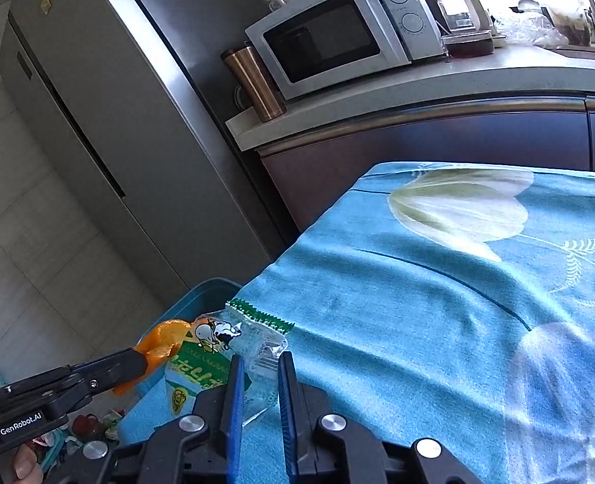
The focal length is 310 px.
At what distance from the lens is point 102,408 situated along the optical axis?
3.728ft

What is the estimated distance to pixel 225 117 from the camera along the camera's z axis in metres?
0.71

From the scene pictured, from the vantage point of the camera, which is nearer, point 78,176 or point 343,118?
point 343,118

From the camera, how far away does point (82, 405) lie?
127 millimetres

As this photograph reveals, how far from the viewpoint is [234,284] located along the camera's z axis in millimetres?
424

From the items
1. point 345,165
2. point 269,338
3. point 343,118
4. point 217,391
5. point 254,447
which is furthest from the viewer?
point 345,165

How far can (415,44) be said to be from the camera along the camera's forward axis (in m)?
0.56

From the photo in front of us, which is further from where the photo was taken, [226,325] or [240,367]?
[226,325]

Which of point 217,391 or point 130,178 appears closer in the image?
point 217,391

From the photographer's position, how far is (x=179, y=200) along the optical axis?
2.682 ft

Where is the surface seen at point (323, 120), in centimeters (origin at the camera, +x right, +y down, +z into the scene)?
(5.6, -24.1, 58.8)

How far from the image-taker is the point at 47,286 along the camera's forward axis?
1024 millimetres

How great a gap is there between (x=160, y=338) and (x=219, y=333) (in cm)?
7.2

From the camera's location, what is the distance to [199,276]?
1.04 metres

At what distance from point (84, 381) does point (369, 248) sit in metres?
0.25

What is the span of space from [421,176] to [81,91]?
2.984 ft

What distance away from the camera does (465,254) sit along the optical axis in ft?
0.70

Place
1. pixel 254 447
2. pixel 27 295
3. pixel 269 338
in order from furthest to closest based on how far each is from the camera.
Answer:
pixel 27 295, pixel 254 447, pixel 269 338

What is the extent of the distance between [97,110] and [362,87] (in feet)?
2.32

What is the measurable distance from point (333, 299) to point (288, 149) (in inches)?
19.63

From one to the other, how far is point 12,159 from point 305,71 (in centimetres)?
125.5

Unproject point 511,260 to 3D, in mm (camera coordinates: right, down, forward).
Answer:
(162, 7, 194)

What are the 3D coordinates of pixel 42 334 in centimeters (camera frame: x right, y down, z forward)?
(-110.2, 36.3, 97.5)
